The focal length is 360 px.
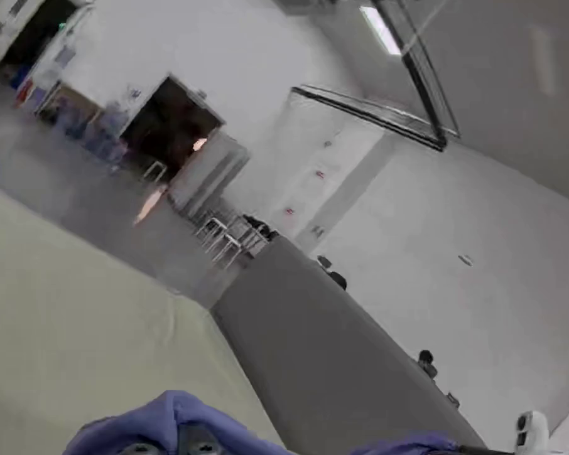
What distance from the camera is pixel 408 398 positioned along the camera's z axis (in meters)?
1.000

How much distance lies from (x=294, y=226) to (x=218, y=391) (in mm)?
7392

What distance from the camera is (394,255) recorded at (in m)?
7.474

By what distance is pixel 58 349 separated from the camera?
654mm

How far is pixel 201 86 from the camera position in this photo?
680.6cm

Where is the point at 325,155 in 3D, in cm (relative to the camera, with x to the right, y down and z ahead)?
(107.3, -176.8, 895.6)

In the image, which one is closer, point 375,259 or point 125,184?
point 125,184

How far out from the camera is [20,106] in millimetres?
4630

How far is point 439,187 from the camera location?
7586 mm

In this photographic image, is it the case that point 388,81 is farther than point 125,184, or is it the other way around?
point 388,81

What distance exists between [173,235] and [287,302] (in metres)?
3.807

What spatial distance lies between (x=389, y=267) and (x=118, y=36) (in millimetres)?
6889

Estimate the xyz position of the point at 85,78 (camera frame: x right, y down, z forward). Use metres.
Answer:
(-3.392, -2.881, 5.495)

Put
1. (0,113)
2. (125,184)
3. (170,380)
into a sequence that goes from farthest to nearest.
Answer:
1. (125,184)
2. (0,113)
3. (170,380)

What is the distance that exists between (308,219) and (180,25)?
4933 mm

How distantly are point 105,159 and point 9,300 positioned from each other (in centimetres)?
573.3

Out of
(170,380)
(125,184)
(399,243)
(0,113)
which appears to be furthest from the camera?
(399,243)

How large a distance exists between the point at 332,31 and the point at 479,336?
21.857ft

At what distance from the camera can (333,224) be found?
28.507ft

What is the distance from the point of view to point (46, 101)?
492.1cm

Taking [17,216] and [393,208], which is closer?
[17,216]

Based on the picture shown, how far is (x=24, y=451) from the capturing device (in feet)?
1.258

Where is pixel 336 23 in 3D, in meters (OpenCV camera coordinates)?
(1.371, -4.291, 7.003)
